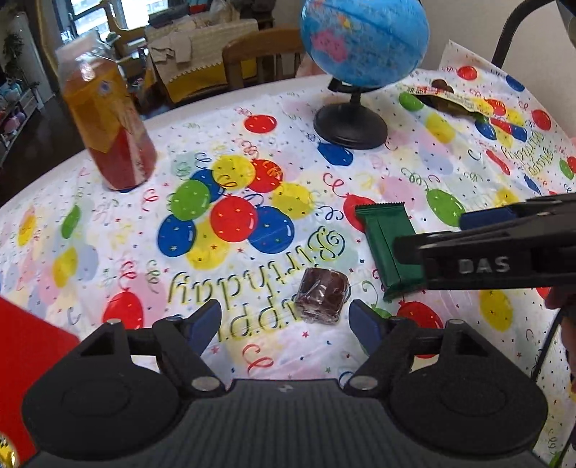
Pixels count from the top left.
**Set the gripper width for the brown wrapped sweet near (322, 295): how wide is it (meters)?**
About 0.034 m

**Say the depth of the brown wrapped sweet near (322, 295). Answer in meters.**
About 0.182 m

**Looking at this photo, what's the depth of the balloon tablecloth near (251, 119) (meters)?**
About 0.336 m

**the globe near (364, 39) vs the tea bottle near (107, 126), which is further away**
The tea bottle

